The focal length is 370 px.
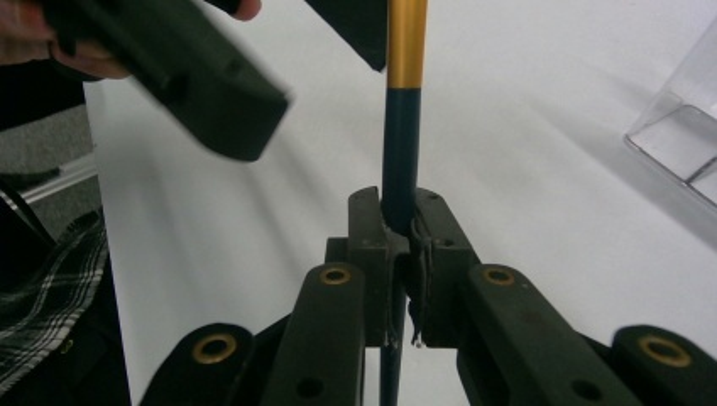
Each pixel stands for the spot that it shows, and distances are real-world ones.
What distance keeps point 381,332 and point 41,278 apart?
0.34 m

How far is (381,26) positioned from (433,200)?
0.07 m

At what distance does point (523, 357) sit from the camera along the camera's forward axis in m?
0.05

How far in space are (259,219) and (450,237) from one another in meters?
0.16

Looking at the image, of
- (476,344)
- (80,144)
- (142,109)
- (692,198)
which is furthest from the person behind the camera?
(80,144)

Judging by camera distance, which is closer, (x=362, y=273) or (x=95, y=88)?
(x=362, y=273)

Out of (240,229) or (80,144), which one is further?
(80,144)

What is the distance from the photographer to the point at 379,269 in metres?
0.08

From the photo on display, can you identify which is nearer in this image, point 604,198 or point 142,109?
point 604,198

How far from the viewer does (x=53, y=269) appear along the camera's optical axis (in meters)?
0.29

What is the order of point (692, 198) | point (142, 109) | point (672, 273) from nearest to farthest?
1. point (672, 273)
2. point (692, 198)
3. point (142, 109)

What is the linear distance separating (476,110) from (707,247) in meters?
0.15

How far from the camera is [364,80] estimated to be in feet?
0.92

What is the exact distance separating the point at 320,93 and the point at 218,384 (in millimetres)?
251

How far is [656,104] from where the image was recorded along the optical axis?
212 millimetres

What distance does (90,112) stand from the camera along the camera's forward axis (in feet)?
0.94

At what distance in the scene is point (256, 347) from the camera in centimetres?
5.9

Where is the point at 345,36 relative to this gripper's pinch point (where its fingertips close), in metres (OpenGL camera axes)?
(-0.013, 0.068, -0.023)

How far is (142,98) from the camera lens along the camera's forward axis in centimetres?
29.0

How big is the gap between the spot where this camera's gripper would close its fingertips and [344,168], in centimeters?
12.9

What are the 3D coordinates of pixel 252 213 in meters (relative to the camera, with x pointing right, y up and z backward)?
(-0.064, -0.007, -0.225)

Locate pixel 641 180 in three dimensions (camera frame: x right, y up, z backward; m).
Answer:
(0.166, 0.013, -0.213)

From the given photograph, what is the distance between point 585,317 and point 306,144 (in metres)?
0.19

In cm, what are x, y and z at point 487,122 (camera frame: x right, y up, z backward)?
(8.8, 5.4, -24.7)

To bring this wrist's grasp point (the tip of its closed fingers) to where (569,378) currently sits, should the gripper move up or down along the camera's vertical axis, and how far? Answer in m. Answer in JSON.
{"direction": "down", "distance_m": 0.016}

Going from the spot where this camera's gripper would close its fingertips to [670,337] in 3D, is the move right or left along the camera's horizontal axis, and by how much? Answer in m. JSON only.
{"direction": "right", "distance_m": 0.040}

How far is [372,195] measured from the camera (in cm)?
10.6
